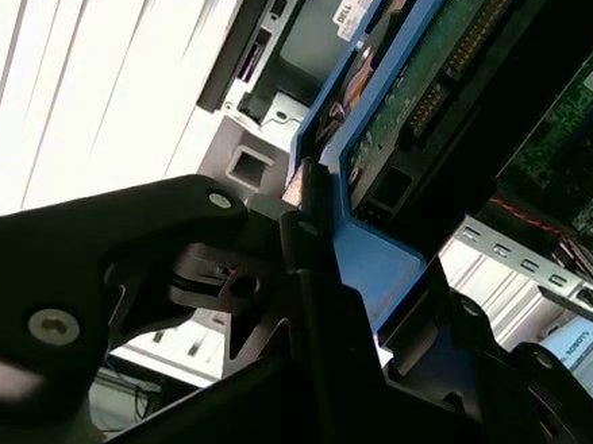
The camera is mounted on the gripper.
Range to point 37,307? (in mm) 71
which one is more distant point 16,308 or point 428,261 point 428,261
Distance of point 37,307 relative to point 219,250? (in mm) 38
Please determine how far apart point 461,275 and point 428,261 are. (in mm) 400
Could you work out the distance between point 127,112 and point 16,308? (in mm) 407
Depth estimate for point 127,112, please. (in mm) 451
